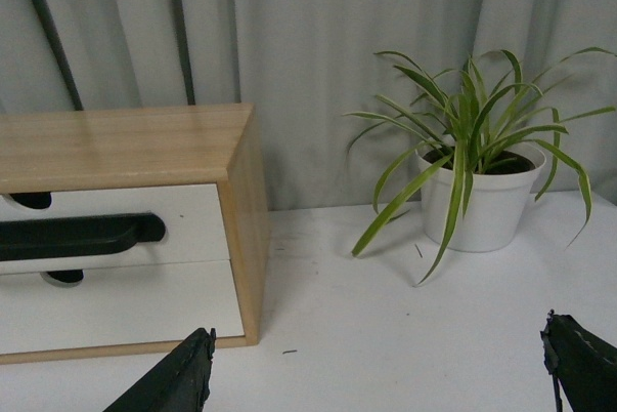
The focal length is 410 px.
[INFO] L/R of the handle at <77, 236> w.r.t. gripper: Left
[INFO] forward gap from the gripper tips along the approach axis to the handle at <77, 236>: 226 mm
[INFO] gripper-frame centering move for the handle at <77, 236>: Left: 225 mm, down: 103 mm
